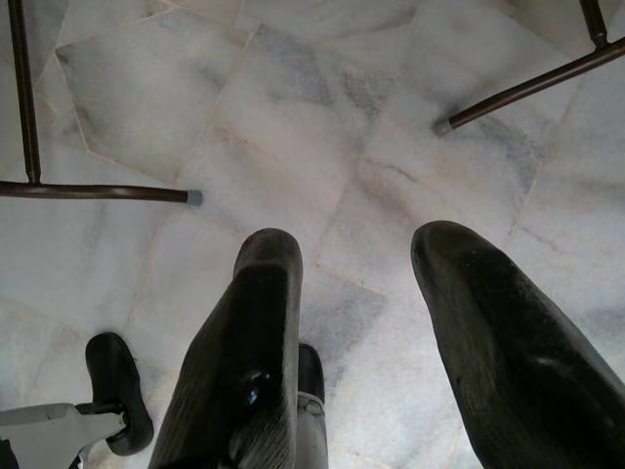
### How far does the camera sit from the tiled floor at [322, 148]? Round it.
67 centimetres.

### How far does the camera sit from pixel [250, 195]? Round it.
67 centimetres.

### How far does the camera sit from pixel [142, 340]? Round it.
65 centimetres.

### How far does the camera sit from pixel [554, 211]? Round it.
65 centimetres.

